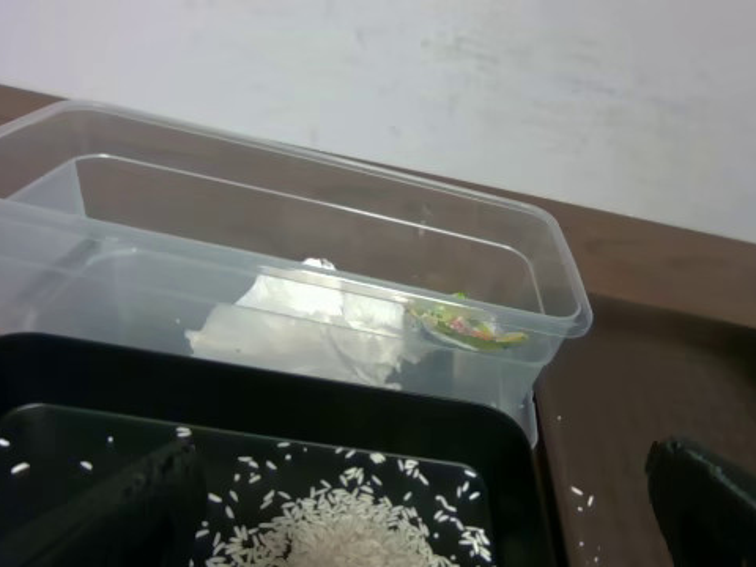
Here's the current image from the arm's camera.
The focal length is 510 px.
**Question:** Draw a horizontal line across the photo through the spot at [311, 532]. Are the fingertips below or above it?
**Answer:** above

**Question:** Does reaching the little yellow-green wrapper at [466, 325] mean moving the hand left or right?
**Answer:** right

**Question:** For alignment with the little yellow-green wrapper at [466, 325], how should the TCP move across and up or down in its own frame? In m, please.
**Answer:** right by 0.021m and down by 0.053m

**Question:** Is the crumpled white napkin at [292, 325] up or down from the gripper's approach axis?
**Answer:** down

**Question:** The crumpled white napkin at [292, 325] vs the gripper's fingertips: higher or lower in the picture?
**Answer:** higher

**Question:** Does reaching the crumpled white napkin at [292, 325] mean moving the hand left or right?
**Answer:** left

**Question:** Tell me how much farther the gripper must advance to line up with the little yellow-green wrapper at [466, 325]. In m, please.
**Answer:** 0.140m

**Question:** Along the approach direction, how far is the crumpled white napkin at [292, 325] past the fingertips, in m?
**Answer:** 0.147m

